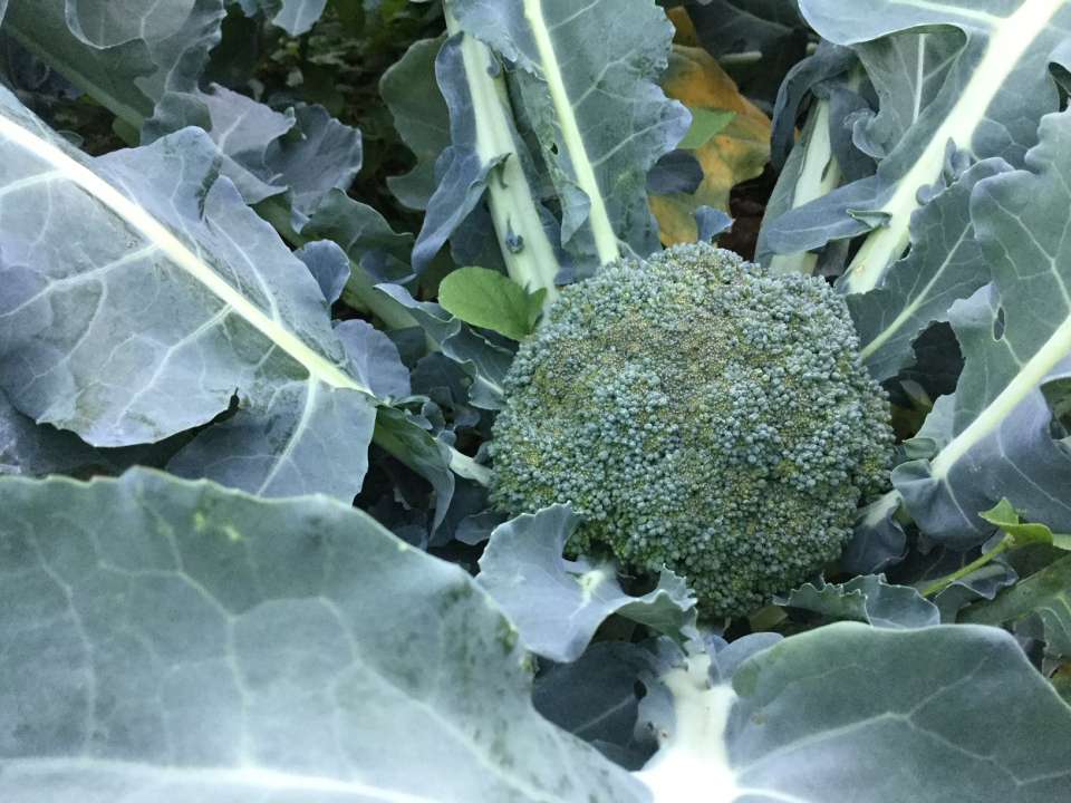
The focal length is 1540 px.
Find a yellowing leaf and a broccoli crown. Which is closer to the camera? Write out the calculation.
Yellowing leaf: at (721, 150), depth ≈ 75.5 cm
Broccoli crown: at (695, 422), depth ≈ 57.9 cm
Compare the depths: 57.9 < 75.5
Closer: broccoli crown
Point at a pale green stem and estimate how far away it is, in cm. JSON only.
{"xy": [509, 174], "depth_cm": 66.1}
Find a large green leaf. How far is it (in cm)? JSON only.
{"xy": [924, 277], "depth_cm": 60.5}
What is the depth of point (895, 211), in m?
0.635
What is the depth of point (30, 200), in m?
0.536
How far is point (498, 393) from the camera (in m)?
0.628
